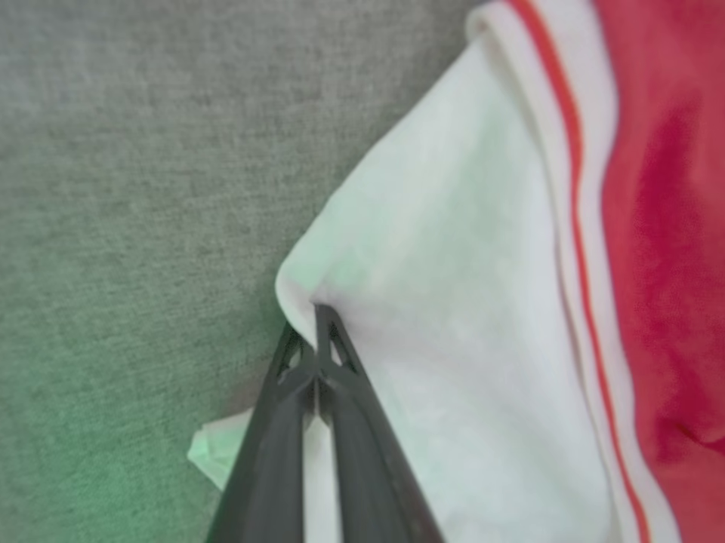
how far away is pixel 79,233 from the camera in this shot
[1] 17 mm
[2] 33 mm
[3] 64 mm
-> [3] 64 mm
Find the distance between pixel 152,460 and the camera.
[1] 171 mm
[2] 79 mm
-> [2] 79 mm
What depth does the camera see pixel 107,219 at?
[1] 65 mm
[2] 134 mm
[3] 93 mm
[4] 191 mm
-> [1] 65 mm
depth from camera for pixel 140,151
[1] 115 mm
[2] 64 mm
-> [2] 64 mm
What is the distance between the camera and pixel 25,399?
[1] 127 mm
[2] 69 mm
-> [2] 69 mm
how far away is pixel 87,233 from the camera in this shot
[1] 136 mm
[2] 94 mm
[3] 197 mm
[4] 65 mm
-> [4] 65 mm
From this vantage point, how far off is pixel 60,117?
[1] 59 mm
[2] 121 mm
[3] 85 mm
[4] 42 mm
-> [1] 59 mm
